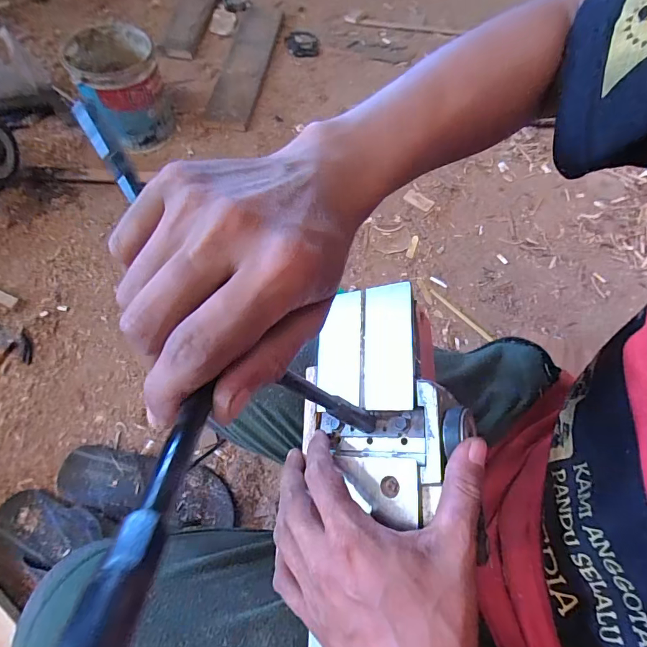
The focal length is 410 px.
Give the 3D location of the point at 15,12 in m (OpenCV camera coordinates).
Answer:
(-1.004, -1.012, 1.338)

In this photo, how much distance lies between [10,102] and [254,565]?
49.17 inches

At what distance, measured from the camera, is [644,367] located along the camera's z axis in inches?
8.77

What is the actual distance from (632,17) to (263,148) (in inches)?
37.46

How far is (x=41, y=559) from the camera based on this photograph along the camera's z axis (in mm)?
591

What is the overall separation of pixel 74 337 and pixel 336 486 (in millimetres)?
724

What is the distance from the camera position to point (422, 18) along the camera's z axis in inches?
56.16

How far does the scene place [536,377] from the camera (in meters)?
0.386

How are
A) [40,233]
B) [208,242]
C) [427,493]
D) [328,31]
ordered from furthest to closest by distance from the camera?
[328,31] → [40,233] → [427,493] → [208,242]

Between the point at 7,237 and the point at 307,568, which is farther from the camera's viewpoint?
the point at 7,237

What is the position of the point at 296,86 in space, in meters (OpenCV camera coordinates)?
(-0.078, -0.683, 1.185)

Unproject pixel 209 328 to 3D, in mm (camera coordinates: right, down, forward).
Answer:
(-37, 2, 134)

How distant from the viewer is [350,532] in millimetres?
219

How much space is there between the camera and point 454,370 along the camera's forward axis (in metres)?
0.393

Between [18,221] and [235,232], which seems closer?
[235,232]

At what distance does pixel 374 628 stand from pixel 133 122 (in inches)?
43.79

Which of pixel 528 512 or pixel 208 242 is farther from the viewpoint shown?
pixel 528 512

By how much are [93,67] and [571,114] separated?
113.5 centimetres

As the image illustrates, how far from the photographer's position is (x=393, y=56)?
1.309 metres

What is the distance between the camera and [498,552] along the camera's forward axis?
31.8 cm

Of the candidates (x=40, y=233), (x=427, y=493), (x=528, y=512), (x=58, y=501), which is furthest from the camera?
(x=40, y=233)

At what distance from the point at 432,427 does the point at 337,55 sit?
1351mm

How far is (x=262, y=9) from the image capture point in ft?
4.559
